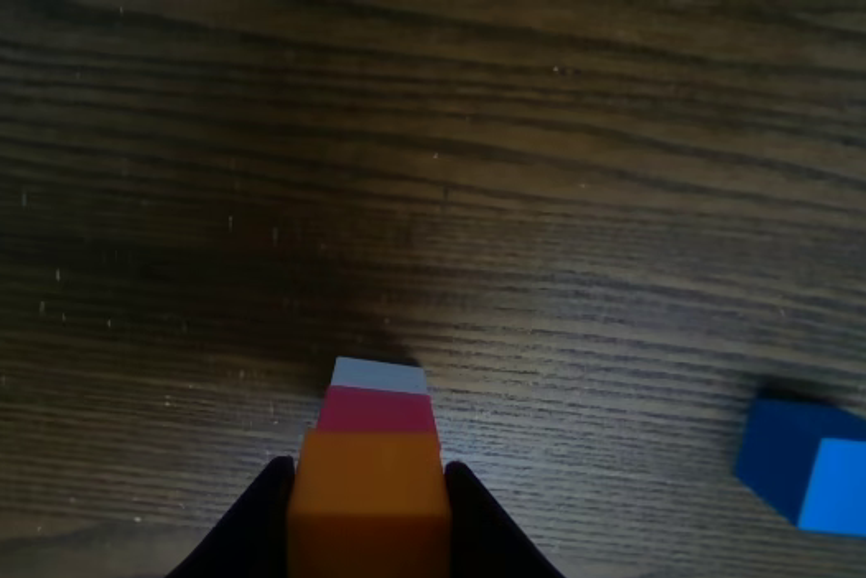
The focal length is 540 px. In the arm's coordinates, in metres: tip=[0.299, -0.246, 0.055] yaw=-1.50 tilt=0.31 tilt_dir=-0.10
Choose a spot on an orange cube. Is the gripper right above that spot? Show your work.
Orange cube: pixel (366, 493)
Spot straight below the gripper: (363, 495)
Error right in the image ≈ 0.000 m
Error up in the image ≈ 0.007 m
Image right, in the arm's axes = (cos(yaw), sin(yaw)) = (cos(-1.50), sin(-1.50)) = (0.071, -0.997)
Image up, in the arm's axes = (-sin(yaw), cos(yaw)) = (0.997, 0.071)
Move = error right * image right + error up * image up = 0.000 * (0.071, -0.997) + 0.007 * (0.997, 0.071) = (0.007, 0.000) m
Target = tip + move = (0.299, -0.246) + (0.007, 0.000) = (0.306, -0.246) m
Distance to move = sqrt(0.007^2 + 0.000^2) = 0.007 m
Lined up (within 0.02 m)? 0.007 < 0.02, so yes
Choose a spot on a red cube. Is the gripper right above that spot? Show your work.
Red cube: pixel (381, 410)
Spot straight below the gripper: (363, 495)
Error right in the image ≈ 0.003 m
Error up in the image ≈ 0.007 m
Image right, in the arm's axes = (cos(yaw), sin(yaw)) = (cos(-1.50), sin(-1.50)) = (0.071, -0.997)
Image up, in the arm's axes = (-sin(yaw), cos(yaw)) = (0.997, 0.071)
Move = error right * image right + error up * image up = 0.003 * (0.071, -0.997) + 0.007 * (0.997, 0.071) = (0.007, -0.002) m
Target = tip + move = (0.299, -0.246) + (0.007, -0.002) = (0.306, -0.248) m
Distance to move = sqrt(0.007^2 + (-0.002)^2) = 0.007 m
Lined up (within 0.02 m)? 0.007 < 0.02, so yes
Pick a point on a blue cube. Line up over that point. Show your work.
Blue cube: pixel (820, 470)
Spot straight below the gripper: (363, 495)
Error right in the image ≈ 0.116 m
Error up in the image ≈ -0.014 m, ignoring height (the point only appears above the landing spot because of the viewpoint)
Image right, in the arm's axes = (cos(yaw), sin(yaw)) = (cos(-1.50), sin(-1.50)) = (0.071, -0.997)
Image up, in the arm's axes = (-sin(yaw), cos(yaw)) = (0.997, 0.071)
Move = error right * image right + error up * image up = 0.116 * (0.071, -0.997) + (-0.014) * (0.997, 0.071) = (-0.006, -0.117) m
Target = tip + move = (0.299, -0.246) + (-0.006, -0.117) = (0.293, -0.363) m
Distance to move = sqrt((-0.006)^2 + (-0.117)^2) = 0.117 m
Lined up before moving (within 0.02 m)? 0.117 >= 0.02, so no
